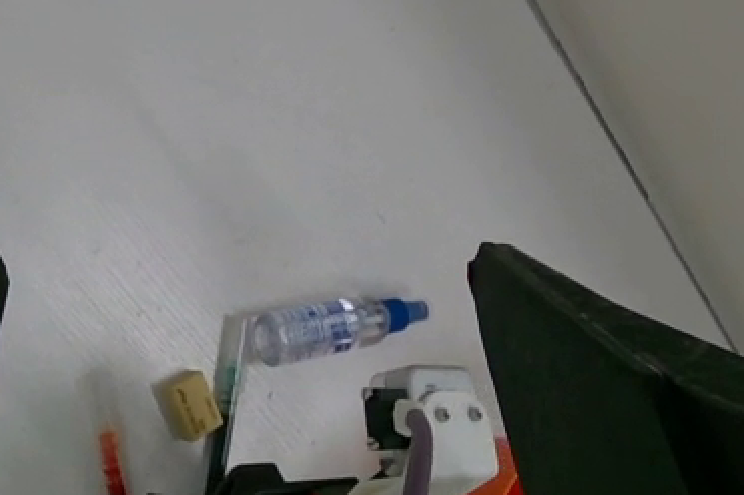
<question>Verify: width of the blue-capped bottle > 70 millimetres? Answer yes or no.</question>
<answer>No.</answer>
<question>Does the yellow eraser measure less than 40 millimetres from side to side? Answer yes or no.</question>
<answer>Yes.</answer>
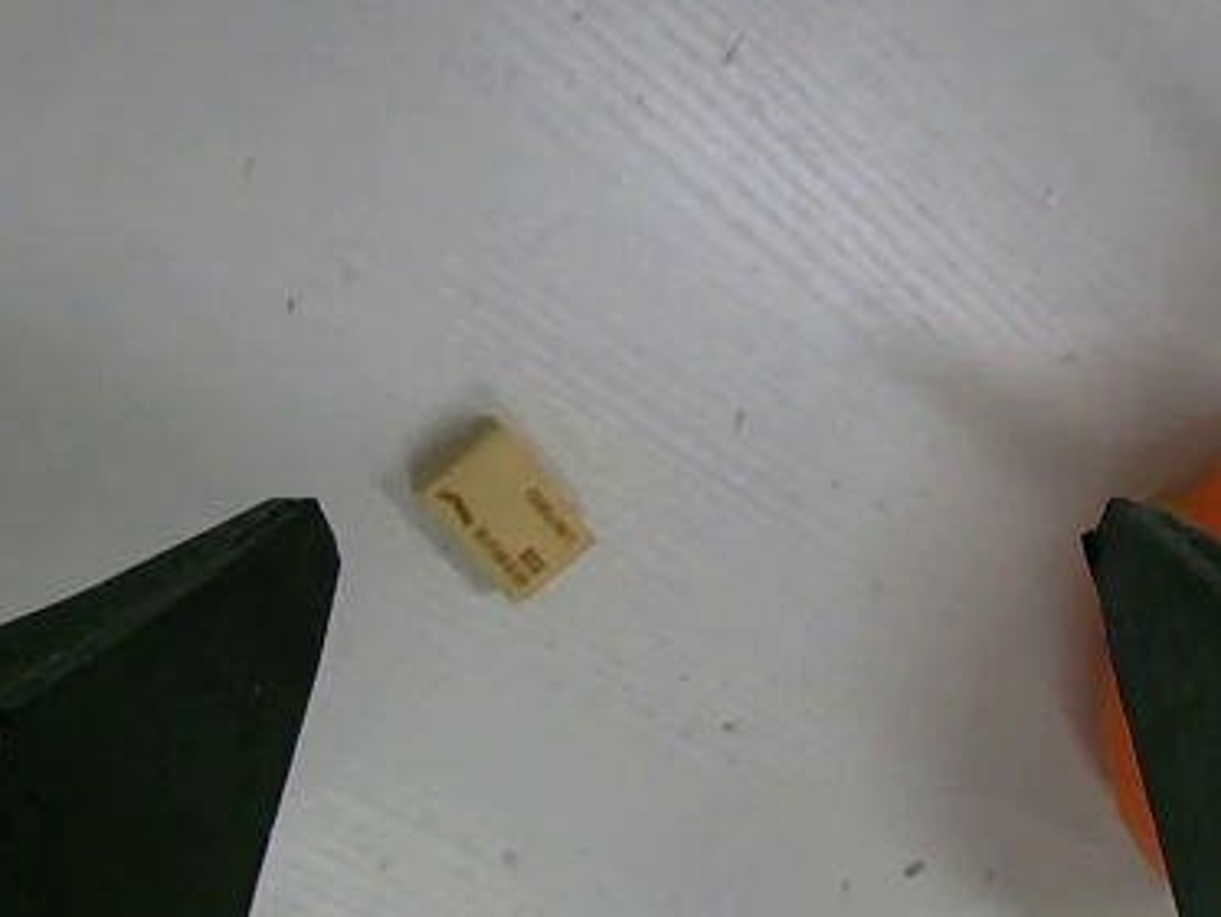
<question>Verify: width of the small yellow eraser > 37 millimetres? Answer yes or no.</question>
<answer>No.</answer>
